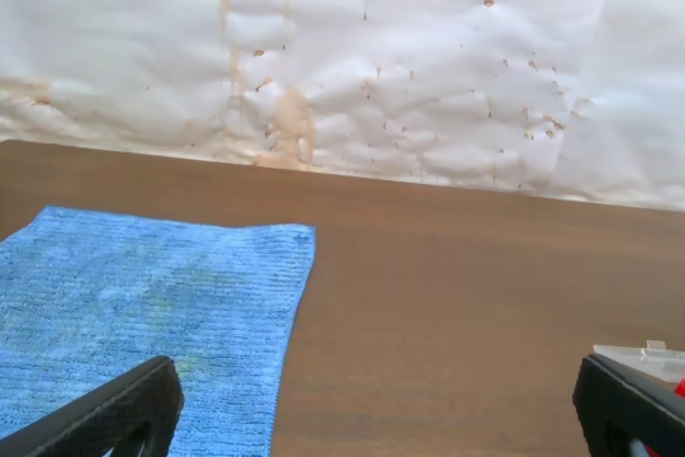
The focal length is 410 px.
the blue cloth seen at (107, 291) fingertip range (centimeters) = 33.4
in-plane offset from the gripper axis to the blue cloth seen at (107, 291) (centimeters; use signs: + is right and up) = -23.4, -12.7
